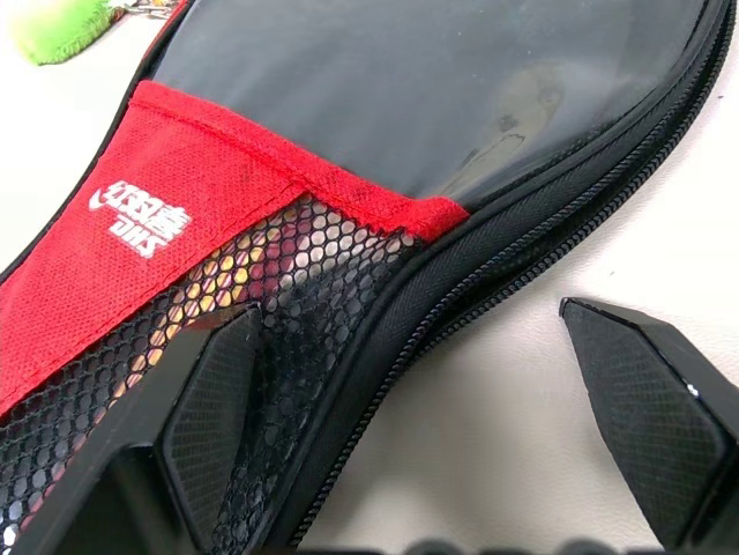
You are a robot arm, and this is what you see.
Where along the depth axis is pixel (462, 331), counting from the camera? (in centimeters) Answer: 11.0 centimeters.
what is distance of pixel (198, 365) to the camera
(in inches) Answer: 2.7 inches.
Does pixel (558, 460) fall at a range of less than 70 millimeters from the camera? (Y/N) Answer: N.
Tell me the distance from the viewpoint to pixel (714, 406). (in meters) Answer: 0.062 meters.
